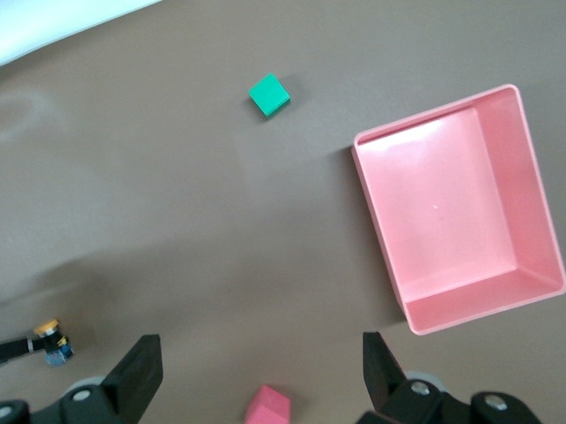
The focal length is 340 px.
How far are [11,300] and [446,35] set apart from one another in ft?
3.050

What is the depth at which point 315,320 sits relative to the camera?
63.6 cm

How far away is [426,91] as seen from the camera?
579mm

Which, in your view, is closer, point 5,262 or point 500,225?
point 500,225

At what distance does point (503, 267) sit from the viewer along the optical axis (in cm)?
60.9

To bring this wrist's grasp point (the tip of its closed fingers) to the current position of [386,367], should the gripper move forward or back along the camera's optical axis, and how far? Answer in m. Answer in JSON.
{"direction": "back", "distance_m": 0.046}

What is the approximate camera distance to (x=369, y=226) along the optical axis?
24.07 inches

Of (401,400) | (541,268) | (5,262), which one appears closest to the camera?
(401,400)

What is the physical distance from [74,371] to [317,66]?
2.425 feet

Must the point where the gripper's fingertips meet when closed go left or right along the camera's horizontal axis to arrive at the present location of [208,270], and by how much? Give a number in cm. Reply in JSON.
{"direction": "left", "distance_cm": 13.2}

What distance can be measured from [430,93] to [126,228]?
592 millimetres

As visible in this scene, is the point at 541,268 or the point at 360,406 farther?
the point at 360,406

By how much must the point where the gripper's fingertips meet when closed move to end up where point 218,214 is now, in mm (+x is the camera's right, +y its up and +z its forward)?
(-109, 58, 456)

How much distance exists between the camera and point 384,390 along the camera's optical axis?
11.6cm

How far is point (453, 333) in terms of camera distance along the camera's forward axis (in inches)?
24.72

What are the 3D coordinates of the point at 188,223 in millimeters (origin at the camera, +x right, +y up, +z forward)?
(-176, -19, 625)

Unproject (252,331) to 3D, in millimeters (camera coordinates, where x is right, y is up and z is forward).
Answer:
(-62, -223, 644)

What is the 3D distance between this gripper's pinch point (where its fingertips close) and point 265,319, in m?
0.497

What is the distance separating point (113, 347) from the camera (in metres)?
0.660

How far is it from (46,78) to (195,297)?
0.476 meters

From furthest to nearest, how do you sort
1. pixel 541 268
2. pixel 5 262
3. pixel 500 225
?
pixel 5 262 > pixel 500 225 > pixel 541 268

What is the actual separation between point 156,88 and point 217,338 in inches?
18.55

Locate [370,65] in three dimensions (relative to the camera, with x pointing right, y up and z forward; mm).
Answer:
(146, 251, 578)

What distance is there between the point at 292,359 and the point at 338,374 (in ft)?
0.302

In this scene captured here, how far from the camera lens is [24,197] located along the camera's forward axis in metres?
0.631

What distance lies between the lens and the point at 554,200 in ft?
1.942

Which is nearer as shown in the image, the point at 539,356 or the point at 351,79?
the point at 351,79
